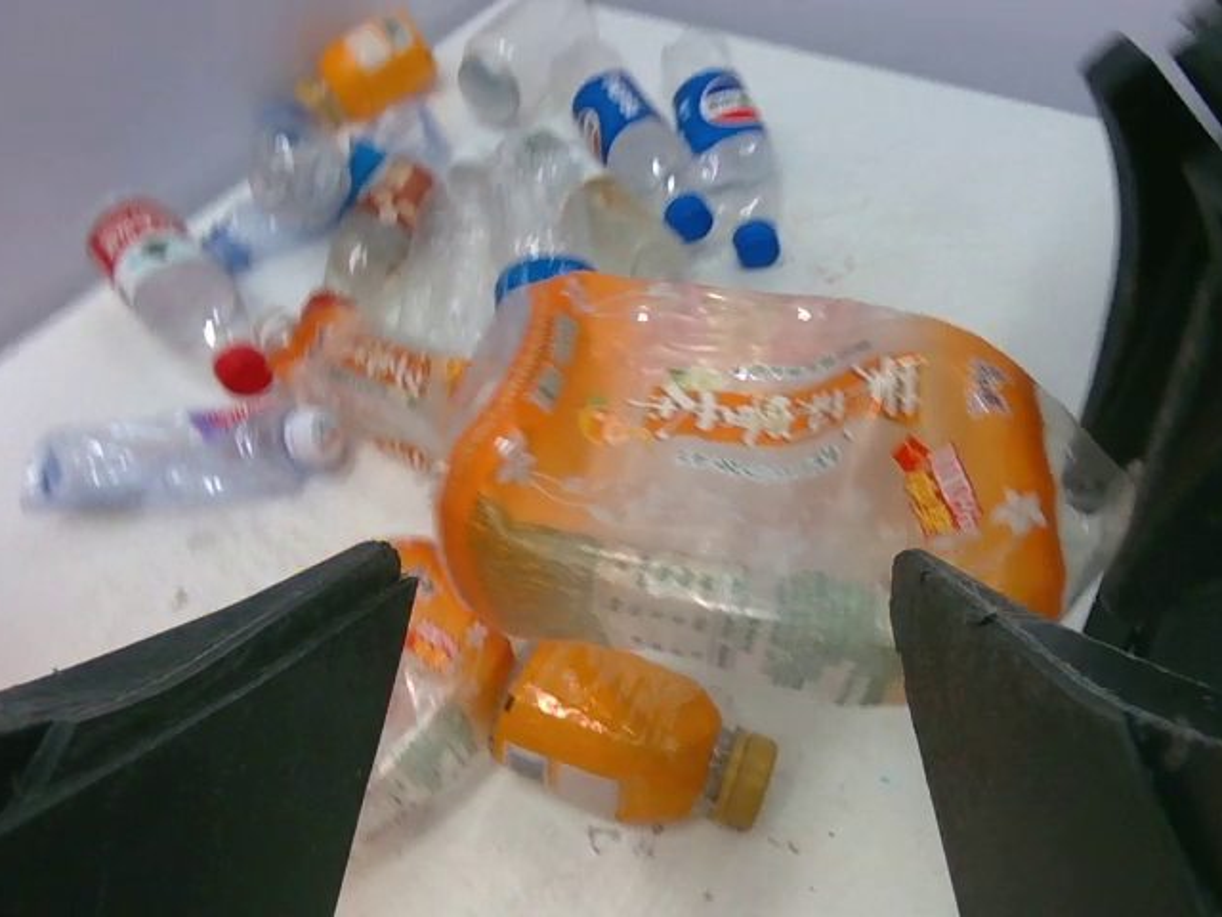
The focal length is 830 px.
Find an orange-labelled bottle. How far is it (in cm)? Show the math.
Position in the image: (611, 734)
Endpoints: (508, 688), (762, 797)
Size in the image = √((762 − 508)² + (797 − 688)²) = 276 px
Physical size ≈ 11.4 cm
Distance = focal length × physical size / size in the image = 830 × 11.4 / 276 = 34.3 cm
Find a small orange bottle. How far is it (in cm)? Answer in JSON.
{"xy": [375, 67], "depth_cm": 68.7}
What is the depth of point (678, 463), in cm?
19.7
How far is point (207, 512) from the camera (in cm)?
48.3
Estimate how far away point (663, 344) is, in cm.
22.7
